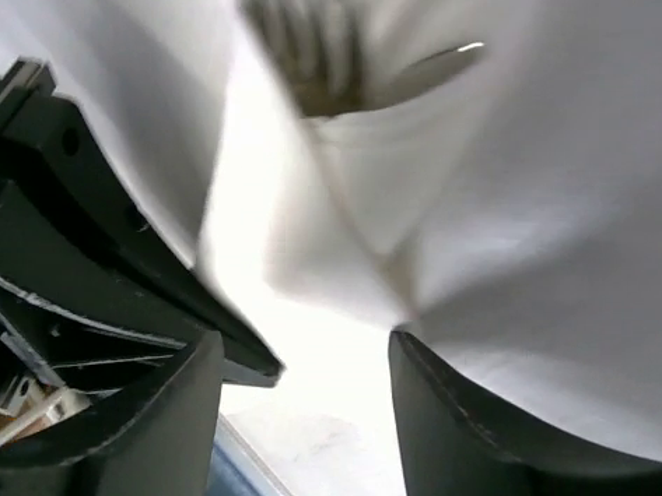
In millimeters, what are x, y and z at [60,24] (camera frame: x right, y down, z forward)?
(-102, -85, 206)

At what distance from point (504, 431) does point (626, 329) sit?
38mm

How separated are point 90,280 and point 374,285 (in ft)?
0.272

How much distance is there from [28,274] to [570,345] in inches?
5.25

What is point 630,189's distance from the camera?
88mm

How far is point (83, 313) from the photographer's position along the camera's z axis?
6.13 inches

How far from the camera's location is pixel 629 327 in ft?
0.335

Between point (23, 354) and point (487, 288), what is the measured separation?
0.150m

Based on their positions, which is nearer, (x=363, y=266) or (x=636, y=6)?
(x=636, y=6)

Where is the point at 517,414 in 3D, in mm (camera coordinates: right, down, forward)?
(30, 27, 89)

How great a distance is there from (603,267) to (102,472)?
3.45 inches

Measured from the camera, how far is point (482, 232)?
4.53 inches

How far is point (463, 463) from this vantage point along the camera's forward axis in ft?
0.256

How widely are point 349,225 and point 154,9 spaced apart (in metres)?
0.086

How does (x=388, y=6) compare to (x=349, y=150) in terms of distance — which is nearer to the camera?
(x=388, y=6)

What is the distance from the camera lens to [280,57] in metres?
0.130

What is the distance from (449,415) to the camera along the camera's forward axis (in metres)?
0.088

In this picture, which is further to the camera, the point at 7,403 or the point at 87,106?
the point at 87,106

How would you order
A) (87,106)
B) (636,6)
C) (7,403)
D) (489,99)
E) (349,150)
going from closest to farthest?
(636,6) → (489,99) → (349,150) → (7,403) → (87,106)

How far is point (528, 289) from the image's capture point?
11.4cm

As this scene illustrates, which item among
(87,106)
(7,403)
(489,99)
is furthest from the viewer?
(87,106)

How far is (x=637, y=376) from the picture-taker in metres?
0.107

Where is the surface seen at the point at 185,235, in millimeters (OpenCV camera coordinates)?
(-64, -6, 236)
